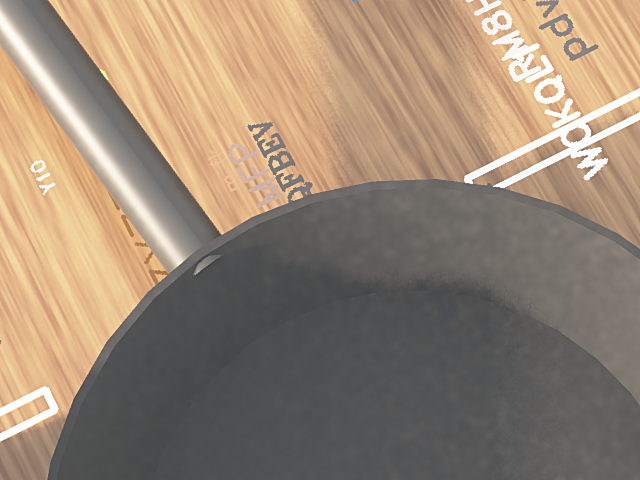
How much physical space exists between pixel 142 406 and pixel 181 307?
0.036 meters

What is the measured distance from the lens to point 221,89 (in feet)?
1.997

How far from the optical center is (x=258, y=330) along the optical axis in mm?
576

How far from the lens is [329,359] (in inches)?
22.67

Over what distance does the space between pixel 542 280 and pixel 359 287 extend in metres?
0.063

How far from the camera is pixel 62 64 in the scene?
0.548m

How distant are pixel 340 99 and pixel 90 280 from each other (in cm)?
11.1

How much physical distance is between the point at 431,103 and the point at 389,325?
0.085 meters

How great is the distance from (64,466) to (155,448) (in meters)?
0.045

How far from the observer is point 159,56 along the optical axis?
0.612 m

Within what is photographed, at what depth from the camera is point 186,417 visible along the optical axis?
1.870 feet

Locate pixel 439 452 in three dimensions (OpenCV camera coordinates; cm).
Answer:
(4.0, 7.2, 56.7)

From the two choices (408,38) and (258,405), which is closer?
(258,405)

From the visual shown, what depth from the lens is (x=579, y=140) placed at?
23.76 inches

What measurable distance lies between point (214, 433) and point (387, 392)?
0.199ft

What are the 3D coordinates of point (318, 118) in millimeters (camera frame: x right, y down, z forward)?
(-1, -44, 606)

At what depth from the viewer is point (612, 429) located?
569mm

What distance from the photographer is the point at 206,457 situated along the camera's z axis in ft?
1.857

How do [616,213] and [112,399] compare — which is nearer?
[112,399]

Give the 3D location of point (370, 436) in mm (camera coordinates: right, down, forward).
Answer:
(17, 67, 568)
